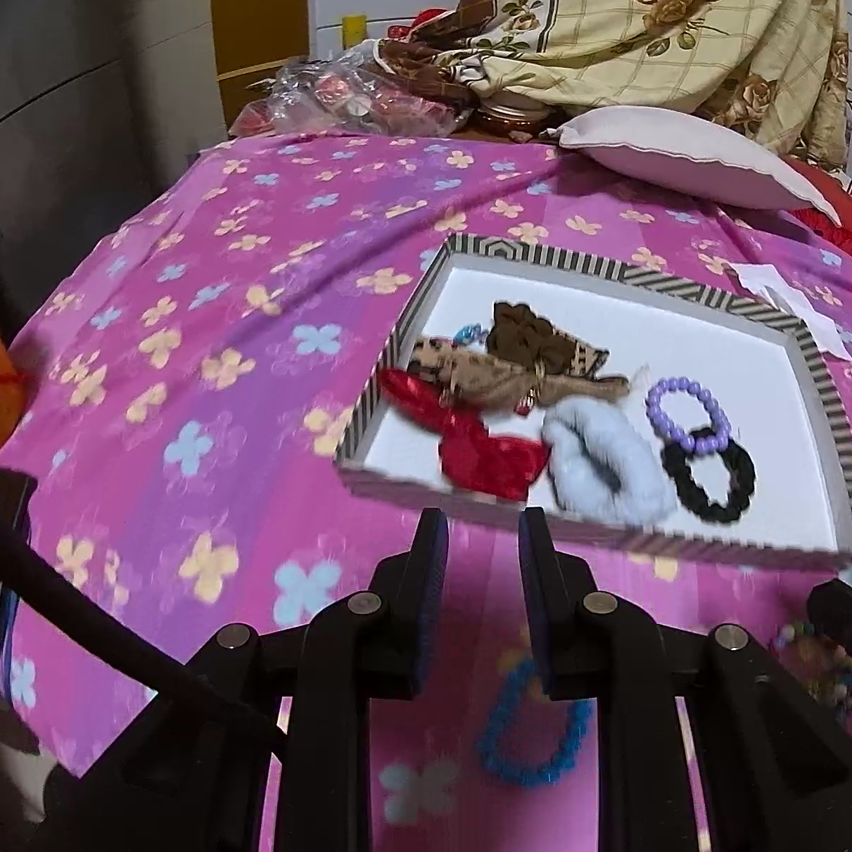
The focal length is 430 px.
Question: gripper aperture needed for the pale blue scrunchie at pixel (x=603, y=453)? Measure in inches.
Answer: 2.1 inches

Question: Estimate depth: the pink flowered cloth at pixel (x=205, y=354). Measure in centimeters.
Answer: 28.1 centimeters

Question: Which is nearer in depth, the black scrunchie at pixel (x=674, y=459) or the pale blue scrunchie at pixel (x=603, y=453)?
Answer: the pale blue scrunchie

